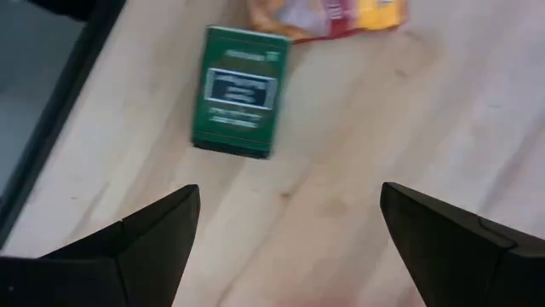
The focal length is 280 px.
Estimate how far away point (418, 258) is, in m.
0.092
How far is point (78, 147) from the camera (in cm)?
22.3
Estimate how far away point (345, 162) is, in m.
0.216
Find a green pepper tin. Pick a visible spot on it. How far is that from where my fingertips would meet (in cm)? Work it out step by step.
Where the fingertips would meet: at (298, 199), depth ≈ 10.9 cm
Green pepper tin: at (244, 56), depth ≈ 18.3 cm
Ahead = object depth − fingertip depth = 18.3 − 10.9 = 7.4 cm
Right of the fingertips ≈ -2.8 cm
Down from the fingertips ≈ -8.1 cm
Total distance = √(ahead² + right² + down²) = √(7.4² + (-2.8)² + (-8.1)²) = 11.3 cm
